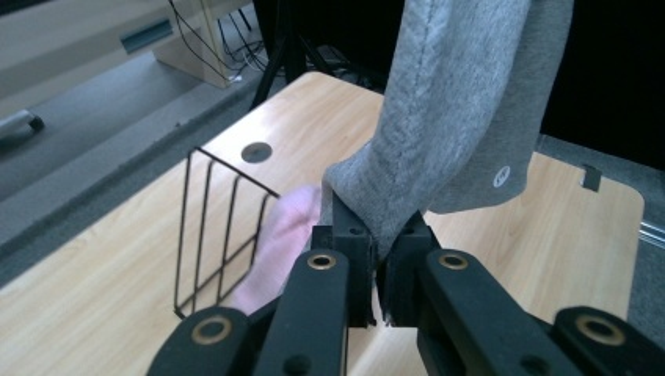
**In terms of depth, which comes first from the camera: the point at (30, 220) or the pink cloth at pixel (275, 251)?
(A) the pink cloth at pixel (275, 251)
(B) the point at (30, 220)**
(A) the pink cloth at pixel (275, 251)

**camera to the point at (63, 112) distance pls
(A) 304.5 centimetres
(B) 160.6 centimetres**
(B) 160.6 centimetres

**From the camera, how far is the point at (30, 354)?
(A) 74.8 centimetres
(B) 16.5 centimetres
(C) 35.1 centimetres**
(C) 35.1 centimetres

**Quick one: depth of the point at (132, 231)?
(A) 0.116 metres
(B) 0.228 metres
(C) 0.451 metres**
(C) 0.451 metres

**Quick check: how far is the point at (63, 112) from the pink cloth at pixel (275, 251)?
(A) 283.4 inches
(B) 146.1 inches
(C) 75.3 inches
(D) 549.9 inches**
(C) 75.3 inches

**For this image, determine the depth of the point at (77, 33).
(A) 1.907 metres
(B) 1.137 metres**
(B) 1.137 metres

